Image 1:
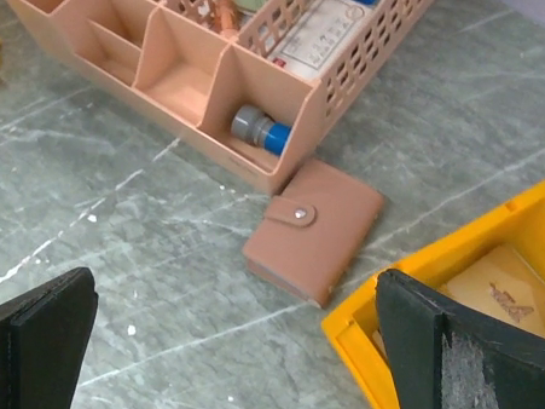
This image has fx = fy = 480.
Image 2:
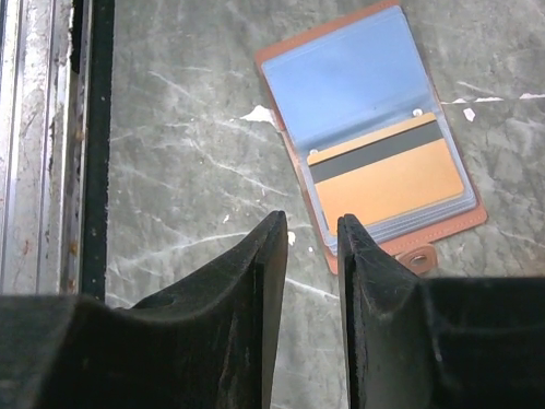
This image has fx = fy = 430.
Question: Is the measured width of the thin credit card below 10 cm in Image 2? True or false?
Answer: True

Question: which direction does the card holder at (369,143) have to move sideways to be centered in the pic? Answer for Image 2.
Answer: Left

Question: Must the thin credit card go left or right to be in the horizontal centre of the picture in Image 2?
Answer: Left

